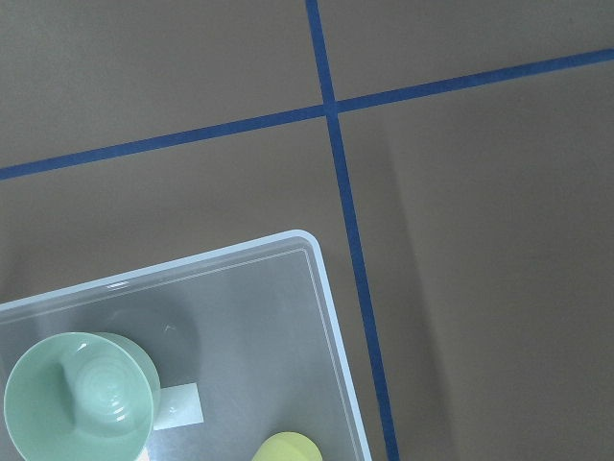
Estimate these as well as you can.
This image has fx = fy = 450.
Query: Distance of the pale green bowl located at <82, 396> from the lens, in centimetres? No need to be exact. Number only.
Result: 38
Query: What's the camera's distance to the point at <77, 322>, in centimetres? No need to be exact. Number only.
Result: 39
Query: The point at <368, 149> and the pale green bowl located at <82, 396>: distance, in centimetres? No need to be exact. Number only.
Result: 32
